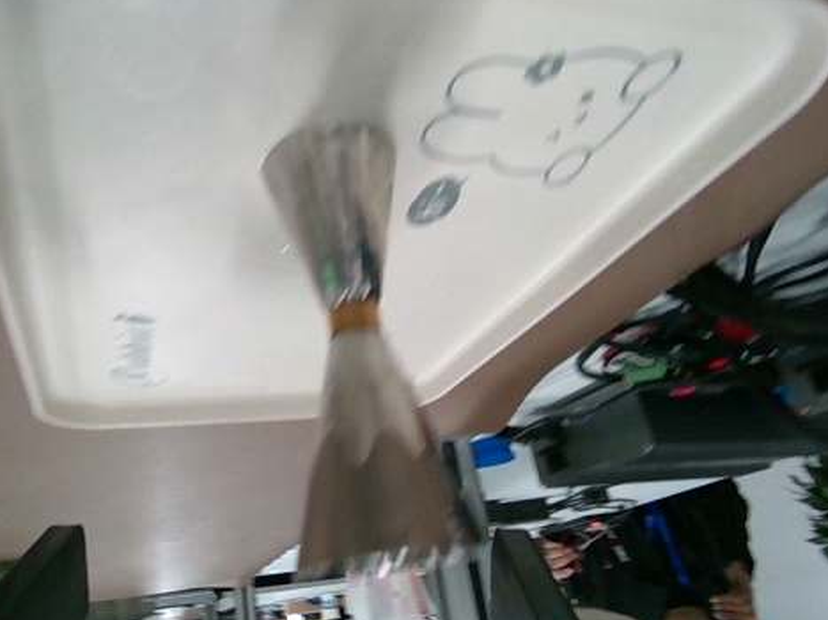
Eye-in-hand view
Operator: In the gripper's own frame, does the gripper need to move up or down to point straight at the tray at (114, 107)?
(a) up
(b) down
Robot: a
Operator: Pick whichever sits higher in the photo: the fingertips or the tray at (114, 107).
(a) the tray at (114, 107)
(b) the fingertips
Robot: a
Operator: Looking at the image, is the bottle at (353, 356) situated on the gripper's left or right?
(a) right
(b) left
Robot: a
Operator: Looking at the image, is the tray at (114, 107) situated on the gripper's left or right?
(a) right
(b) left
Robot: b
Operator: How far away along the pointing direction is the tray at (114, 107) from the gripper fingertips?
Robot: 2.1 cm
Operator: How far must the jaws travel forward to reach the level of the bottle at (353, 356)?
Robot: 2.0 cm
